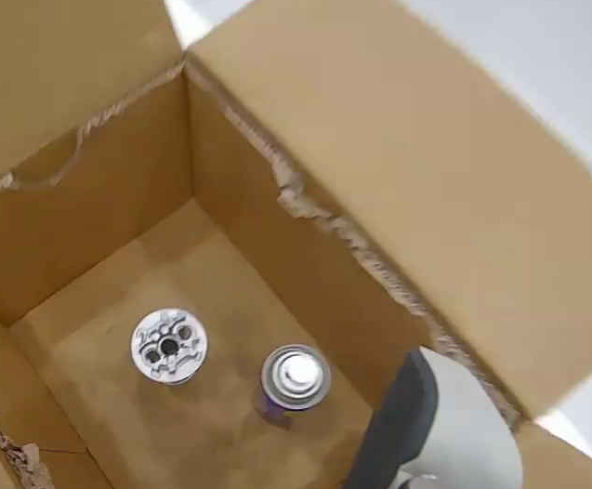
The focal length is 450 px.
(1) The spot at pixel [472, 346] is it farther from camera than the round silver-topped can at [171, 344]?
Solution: No.
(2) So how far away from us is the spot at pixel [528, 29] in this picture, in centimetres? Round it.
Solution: 161 cm.
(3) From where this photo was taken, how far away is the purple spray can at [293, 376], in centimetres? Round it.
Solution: 28 cm.
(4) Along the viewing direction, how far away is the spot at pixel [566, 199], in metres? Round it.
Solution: 0.29 m.
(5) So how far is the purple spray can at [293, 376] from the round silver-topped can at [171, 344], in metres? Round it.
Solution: 0.10 m.
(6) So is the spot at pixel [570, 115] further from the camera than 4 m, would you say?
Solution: No.
